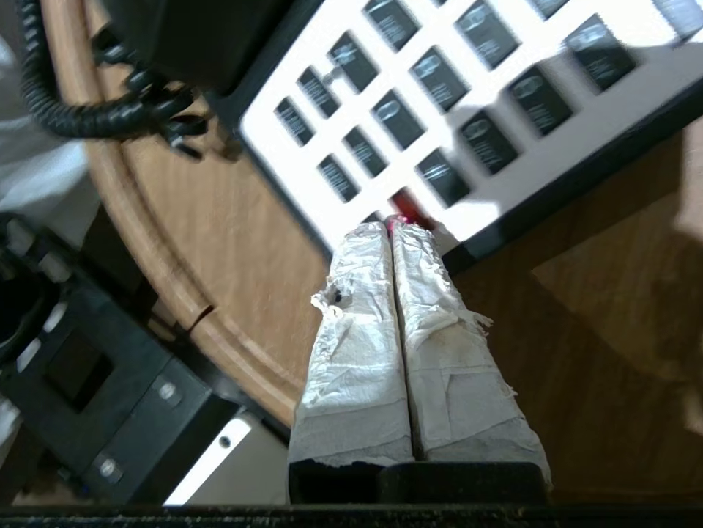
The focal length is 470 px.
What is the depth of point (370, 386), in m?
0.079
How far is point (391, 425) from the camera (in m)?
0.073
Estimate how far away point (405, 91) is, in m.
0.125
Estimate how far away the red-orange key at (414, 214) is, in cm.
13.7
